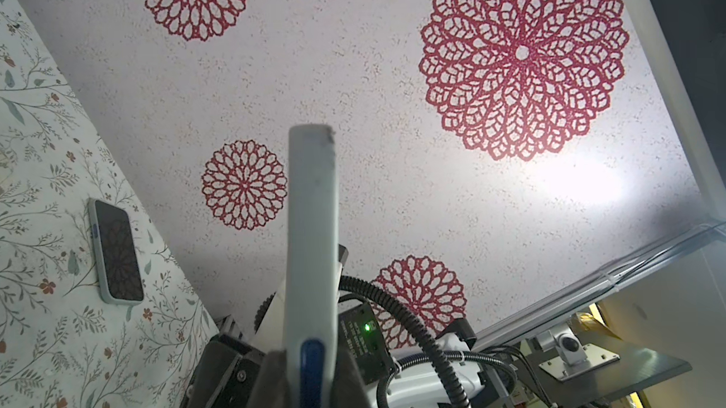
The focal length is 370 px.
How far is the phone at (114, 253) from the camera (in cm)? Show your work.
Physical size ≈ 14.3 cm
Edge pixels: (106, 203), (123, 303)
Size in pixels = √((123 - 106)² + (303 - 203)²) = 101 px
Distance = focal length × physical size / size in pixels = 370 × 14.3 / 101 = 52.4 cm
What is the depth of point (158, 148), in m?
0.728
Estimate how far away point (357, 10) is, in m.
0.687
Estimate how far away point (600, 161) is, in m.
0.728
